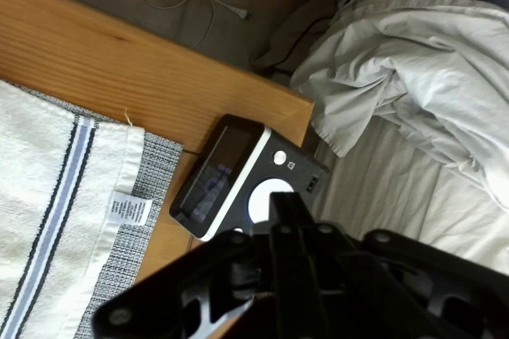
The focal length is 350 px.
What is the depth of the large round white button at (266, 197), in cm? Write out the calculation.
Real size ~ 3.6 cm
Edges: (249, 216), (282, 180)
Size in pixels = sqrt((282 - 249)**2 + (216 - 180)**2) = 49 px
Depth = focal length * real size / size in pixels = 350 * 3.6 / 49 = 25.7 cm
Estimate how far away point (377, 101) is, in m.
0.514
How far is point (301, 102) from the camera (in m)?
0.324
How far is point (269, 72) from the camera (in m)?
0.894
